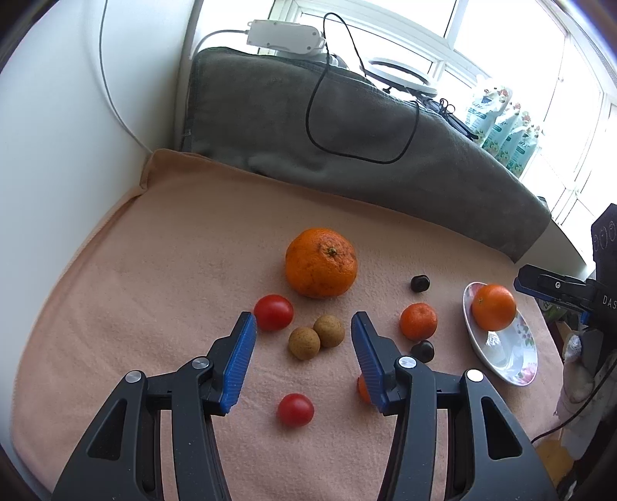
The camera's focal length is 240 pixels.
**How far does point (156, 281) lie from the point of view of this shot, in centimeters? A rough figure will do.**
Close to 19 centimeters.

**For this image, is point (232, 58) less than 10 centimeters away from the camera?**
No

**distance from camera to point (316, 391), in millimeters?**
About 166 millimeters from the camera.

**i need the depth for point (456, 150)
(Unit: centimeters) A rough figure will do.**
Point (456, 150) sits about 30 centimeters away.

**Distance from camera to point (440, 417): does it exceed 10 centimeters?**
Yes

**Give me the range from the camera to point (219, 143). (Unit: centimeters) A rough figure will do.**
Somewhere near 32 centimeters.

